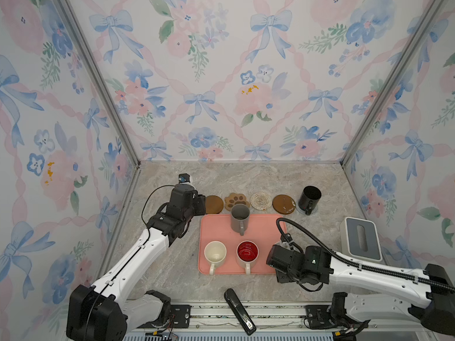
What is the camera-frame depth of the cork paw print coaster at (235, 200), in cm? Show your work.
Edge pixels: (224, 203), (246, 198)
True span ≈ 10.8 cm
Span in the image = sqrt((246 - 224)^2 + (203 - 198)^2) = 23 px
Focal length ≈ 220 px
Distance = focal length * true span / span in the image = 220 * 10.8 / 23 = 103.3 cm
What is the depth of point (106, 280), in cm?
43.0
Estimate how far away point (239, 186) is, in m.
1.129
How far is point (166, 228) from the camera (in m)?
0.551
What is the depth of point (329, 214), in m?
1.018
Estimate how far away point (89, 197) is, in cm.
90.5
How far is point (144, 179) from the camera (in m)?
1.157
